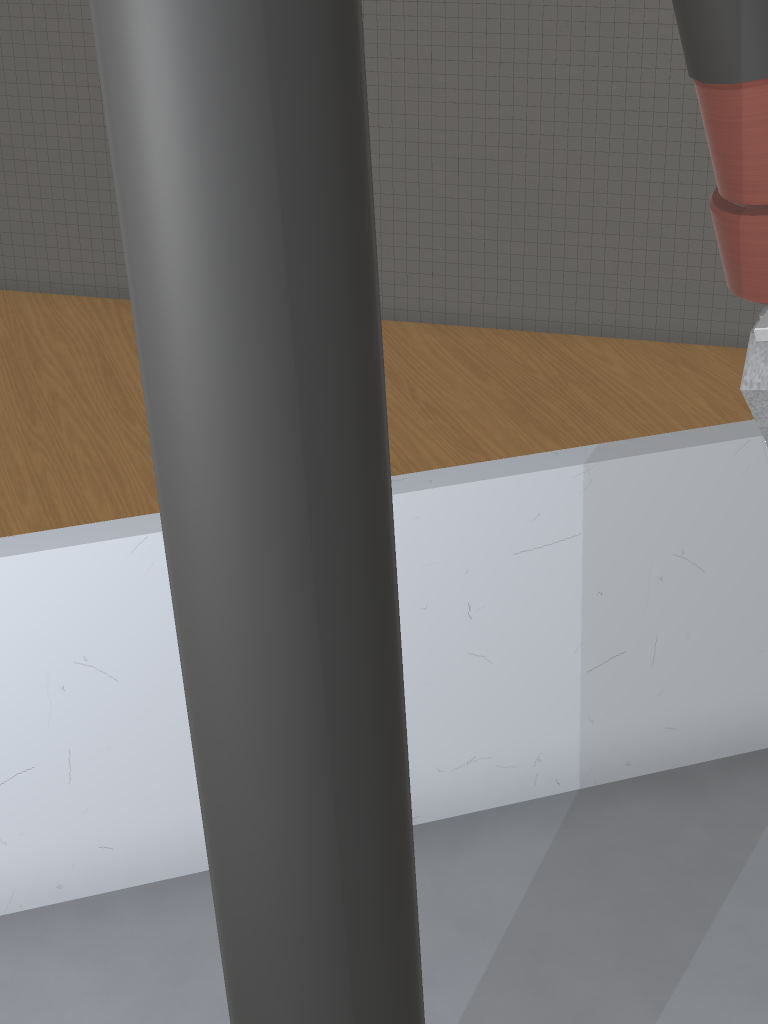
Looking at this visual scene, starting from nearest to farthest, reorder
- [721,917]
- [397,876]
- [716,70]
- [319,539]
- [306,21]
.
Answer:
1. [306,21]
2. [319,539]
3. [397,876]
4. [716,70]
5. [721,917]

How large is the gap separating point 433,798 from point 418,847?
2.8cm

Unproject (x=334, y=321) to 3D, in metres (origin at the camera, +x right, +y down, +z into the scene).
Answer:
(-0.011, -0.043, 0.384)

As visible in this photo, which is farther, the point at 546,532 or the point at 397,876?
the point at 546,532

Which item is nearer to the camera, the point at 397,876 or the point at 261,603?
the point at 261,603

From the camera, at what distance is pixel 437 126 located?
3.507 m

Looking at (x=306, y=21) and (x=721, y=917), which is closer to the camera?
(x=306, y=21)

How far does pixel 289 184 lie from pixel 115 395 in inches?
119.69

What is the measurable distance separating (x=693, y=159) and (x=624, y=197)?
0.524 ft

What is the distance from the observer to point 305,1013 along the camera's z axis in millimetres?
477

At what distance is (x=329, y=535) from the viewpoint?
0.407m

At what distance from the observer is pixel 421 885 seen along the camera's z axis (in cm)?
84.8

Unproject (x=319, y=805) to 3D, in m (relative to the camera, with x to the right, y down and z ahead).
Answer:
(-0.017, 0.077, 0.443)

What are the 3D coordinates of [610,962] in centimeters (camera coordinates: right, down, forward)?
(10.6, 21.2, 79.4)

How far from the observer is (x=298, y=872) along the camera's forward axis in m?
0.452

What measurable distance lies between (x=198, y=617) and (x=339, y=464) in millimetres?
57

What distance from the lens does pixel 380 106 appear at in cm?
352.1

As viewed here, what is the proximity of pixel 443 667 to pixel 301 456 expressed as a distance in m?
0.474

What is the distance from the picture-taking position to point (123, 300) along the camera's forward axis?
387.7 cm

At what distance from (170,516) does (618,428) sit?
2.798m

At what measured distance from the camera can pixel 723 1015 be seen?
76.2 centimetres

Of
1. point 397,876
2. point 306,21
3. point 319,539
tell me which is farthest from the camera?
point 397,876

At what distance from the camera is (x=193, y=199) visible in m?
0.364
